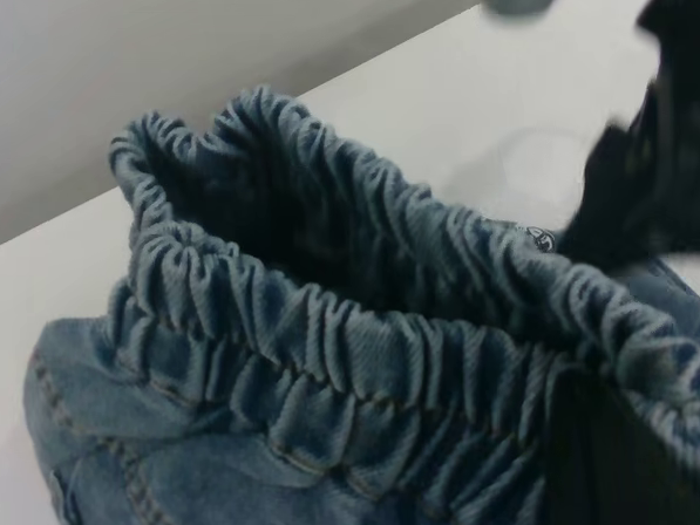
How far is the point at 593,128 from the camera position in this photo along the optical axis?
1.576 ft

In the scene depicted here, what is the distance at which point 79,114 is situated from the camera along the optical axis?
478mm

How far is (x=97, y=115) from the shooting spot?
0.49 meters

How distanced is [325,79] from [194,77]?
0.12 meters

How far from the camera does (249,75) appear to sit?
541 mm

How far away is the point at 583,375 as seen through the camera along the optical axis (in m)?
0.12

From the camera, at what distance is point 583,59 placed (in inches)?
20.27

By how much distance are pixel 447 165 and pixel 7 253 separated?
26.8 cm

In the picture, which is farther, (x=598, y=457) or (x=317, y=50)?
(x=317, y=50)

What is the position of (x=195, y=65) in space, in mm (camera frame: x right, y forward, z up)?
(-108, 506, 138)

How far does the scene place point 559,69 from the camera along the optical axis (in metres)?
0.51

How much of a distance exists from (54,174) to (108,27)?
0.363ft

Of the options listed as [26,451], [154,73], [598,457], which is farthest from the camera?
[154,73]

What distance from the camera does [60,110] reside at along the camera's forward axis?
468mm

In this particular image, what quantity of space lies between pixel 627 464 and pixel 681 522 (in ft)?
0.04

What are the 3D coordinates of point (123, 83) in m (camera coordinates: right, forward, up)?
(-0.150, 0.483, 0.119)

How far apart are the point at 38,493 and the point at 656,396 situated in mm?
316

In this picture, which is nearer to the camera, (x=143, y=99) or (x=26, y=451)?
(x=26, y=451)

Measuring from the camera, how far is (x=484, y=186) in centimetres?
45.2

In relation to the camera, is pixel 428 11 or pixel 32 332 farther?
pixel 428 11

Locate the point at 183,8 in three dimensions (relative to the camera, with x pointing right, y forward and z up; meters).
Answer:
(-0.107, 0.469, 0.164)

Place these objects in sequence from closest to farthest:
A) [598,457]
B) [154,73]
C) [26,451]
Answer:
[598,457], [26,451], [154,73]
